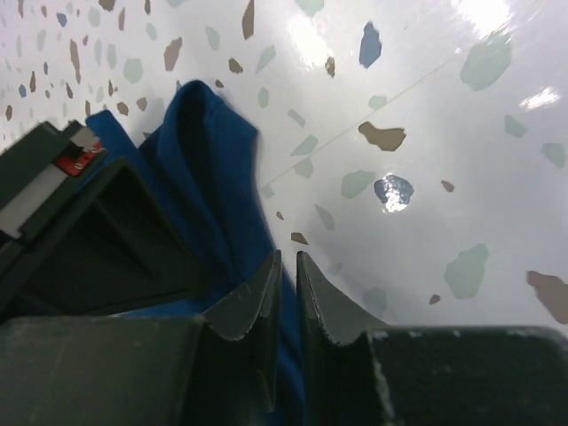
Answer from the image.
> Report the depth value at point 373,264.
15.0cm
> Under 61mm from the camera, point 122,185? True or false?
false
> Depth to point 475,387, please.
3.0cm
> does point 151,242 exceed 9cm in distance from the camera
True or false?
true
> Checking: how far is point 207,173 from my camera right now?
18.6cm
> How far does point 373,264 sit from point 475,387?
12.2cm
